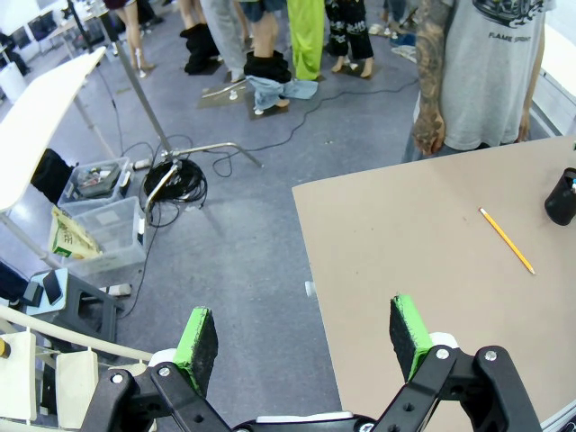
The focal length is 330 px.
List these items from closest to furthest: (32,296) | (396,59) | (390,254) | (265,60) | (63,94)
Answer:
(390,254) < (32,296) < (63,94) < (265,60) < (396,59)

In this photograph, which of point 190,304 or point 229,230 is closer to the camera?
point 190,304

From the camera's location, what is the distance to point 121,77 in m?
3.131

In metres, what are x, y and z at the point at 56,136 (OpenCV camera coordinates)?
(-2.440, -0.881, 2.755)

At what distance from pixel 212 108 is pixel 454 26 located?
6.889 feet

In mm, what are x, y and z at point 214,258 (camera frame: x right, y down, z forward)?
(-374, 199, 1638)

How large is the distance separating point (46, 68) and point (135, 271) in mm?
4861

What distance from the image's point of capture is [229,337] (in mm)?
1389

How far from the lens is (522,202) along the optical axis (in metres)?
0.576

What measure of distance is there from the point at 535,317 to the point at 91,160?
291.3 centimetres

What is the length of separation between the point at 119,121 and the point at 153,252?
5.132ft

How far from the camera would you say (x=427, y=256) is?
54.4 cm

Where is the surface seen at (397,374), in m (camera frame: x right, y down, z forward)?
(0.167, 0.235, 0.439)

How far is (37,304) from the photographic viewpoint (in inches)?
41.55

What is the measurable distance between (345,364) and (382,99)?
2.143 metres

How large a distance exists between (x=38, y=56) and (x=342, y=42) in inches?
255.25

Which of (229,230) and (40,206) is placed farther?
(40,206)

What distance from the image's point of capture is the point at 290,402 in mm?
1191

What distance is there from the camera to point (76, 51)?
386.6 cm

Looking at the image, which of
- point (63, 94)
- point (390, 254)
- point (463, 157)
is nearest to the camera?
point (390, 254)

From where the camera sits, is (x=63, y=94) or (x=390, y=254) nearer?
(x=390, y=254)

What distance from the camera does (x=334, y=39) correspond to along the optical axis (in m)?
2.304

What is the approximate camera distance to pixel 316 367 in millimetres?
1265
